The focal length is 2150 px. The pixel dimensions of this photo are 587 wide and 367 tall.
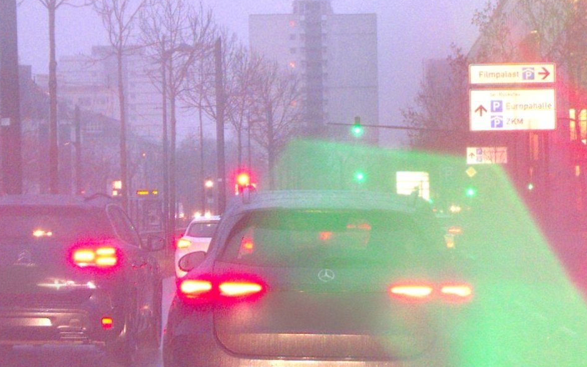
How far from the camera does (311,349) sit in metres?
11.5

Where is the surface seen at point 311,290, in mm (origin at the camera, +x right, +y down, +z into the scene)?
(95, 570, 11541)

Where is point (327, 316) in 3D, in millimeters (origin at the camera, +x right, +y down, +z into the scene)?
(186, 710, 11517)

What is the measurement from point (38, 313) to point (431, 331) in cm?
843

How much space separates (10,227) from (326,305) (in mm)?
8318

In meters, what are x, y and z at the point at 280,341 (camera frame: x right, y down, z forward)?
(-0.07, 0.84, 11.54)

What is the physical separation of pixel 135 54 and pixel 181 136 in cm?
4368

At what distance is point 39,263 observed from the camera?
19411 mm

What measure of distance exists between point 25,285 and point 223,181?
8.10 m

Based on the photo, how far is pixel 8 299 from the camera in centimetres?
1950

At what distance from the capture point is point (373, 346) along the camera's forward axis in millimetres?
11514

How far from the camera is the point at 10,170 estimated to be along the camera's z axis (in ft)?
63.7

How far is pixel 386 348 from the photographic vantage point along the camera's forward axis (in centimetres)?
1149

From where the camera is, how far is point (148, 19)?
5523cm

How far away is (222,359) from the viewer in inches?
456

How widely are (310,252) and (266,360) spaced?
2.05 ft

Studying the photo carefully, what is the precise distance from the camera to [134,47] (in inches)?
2164
